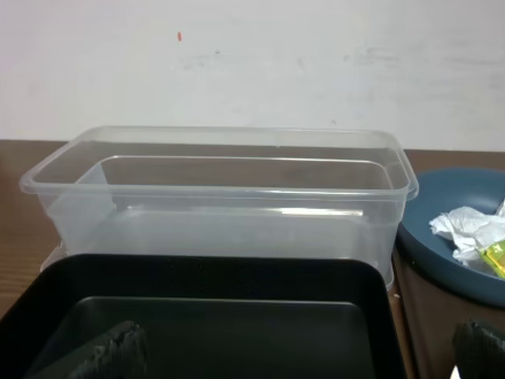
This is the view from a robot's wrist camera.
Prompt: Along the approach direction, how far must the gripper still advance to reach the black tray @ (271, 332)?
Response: 15.1 centimetres.

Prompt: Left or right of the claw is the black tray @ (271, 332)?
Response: Left.

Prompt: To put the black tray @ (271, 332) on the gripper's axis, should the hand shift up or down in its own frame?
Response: Down.

